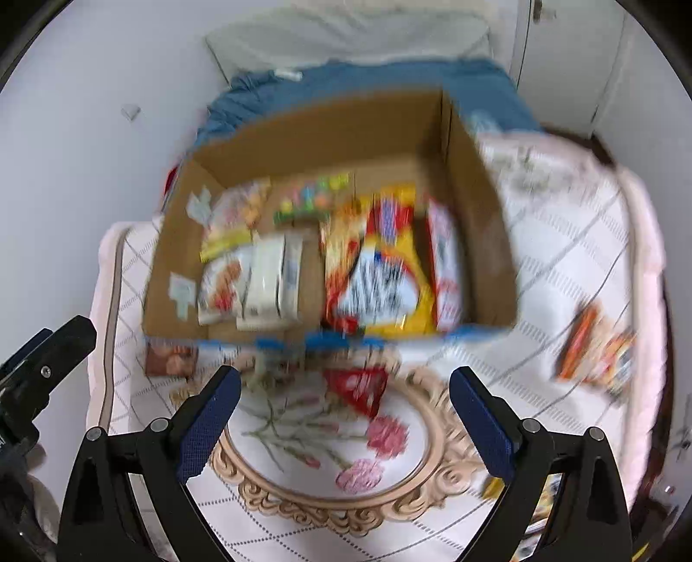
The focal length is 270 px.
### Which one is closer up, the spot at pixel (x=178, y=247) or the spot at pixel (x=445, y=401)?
The spot at pixel (x=445, y=401).

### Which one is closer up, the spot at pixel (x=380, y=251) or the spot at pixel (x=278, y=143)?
The spot at pixel (x=380, y=251).

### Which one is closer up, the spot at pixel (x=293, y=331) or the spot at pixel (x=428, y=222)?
The spot at pixel (x=428, y=222).

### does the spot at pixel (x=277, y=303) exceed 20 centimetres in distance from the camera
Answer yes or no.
Yes.

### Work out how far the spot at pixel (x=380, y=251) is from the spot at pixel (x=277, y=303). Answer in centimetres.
11.7 centimetres.

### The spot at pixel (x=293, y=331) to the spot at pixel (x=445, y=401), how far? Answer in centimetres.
17.5 centimetres.

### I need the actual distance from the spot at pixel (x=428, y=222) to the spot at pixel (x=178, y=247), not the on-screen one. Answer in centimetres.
28.7 centimetres.

